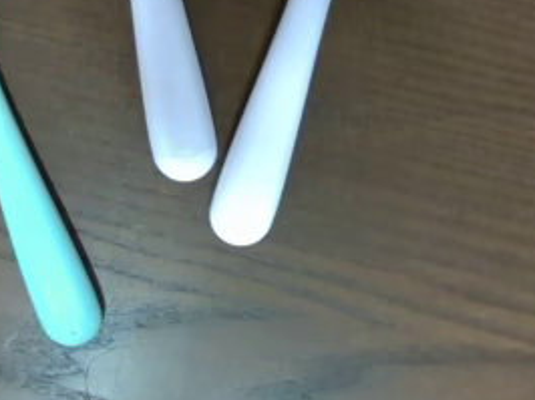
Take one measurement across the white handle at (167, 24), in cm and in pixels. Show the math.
Physical size ≈ 1.6 cm
Endpoints: (135, 30), (185, 21)
Size in the image = √((185 - 135)² + (30 - 21)²) = 51 px
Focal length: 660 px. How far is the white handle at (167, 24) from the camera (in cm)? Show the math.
Depth = focal length · physical size / size in the image = 660 · 1.6 / 51 = 20.7 cm
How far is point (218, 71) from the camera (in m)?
0.222
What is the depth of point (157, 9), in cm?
21.1
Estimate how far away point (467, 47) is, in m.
0.221
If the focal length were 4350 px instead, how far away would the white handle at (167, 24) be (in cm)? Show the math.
Depth = focal length · physical size / size in the image = 4350 · 1.6 / 51 = 136.5 cm
